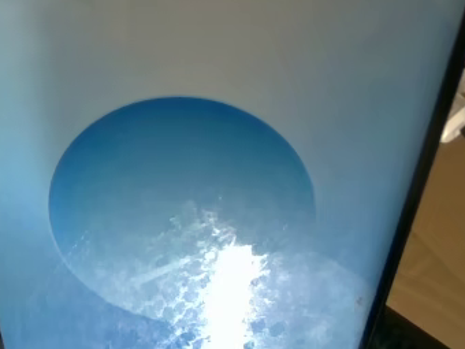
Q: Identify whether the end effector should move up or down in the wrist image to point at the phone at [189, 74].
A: Up.
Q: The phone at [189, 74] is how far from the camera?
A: About 6.8 cm.
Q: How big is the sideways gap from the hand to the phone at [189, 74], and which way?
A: 0.2 cm to the right.
